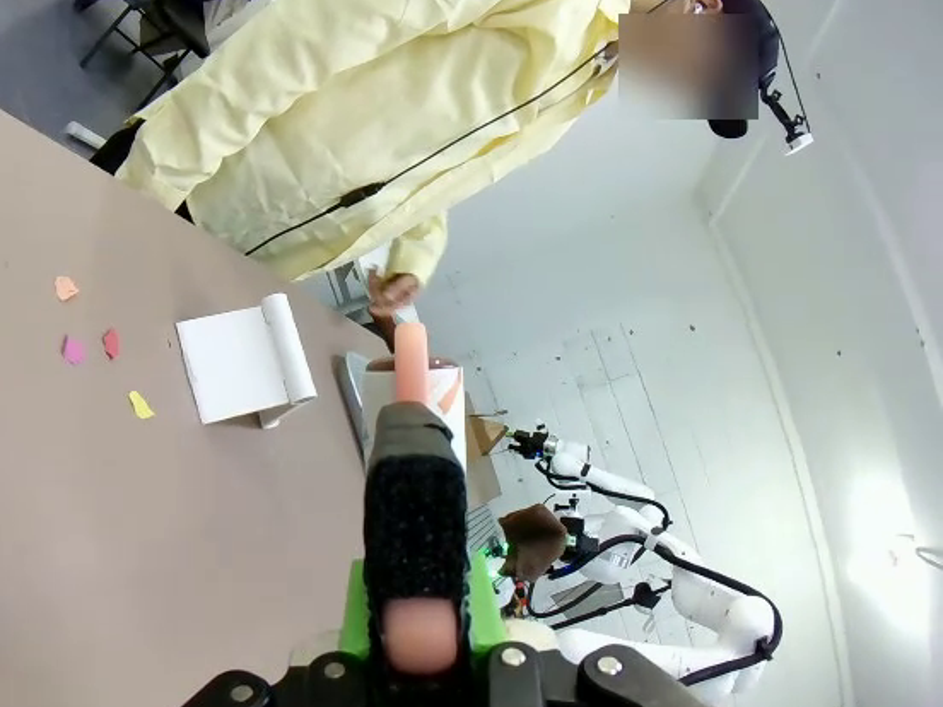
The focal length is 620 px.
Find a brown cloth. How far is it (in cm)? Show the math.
Position in the image: (535, 533)
Edge pixels: (508, 543), (566, 541)
Size in pixels = √((566 − 508)² + (543 − 541)²) = 58 px
True size ≈ 11.5 cm
Depth = focal length × true size / size in pixels = 620 × 11.5 / 58 = 122.9 cm
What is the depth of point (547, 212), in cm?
376.2
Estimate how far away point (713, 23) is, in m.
0.59
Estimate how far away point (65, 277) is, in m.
0.41
